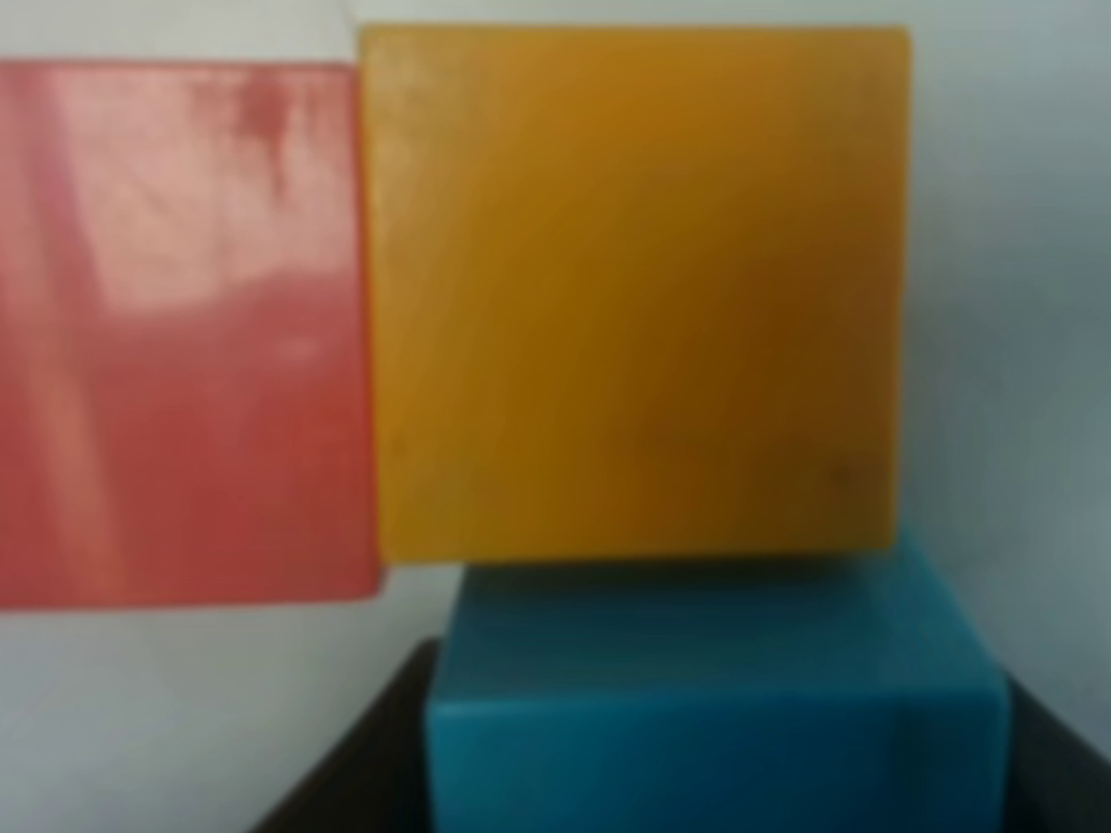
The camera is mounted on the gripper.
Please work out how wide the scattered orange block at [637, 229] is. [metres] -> approx. 0.039 meters
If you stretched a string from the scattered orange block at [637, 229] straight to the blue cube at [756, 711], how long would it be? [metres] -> approx. 0.036 meters
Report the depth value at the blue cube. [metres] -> approx. 0.089 meters
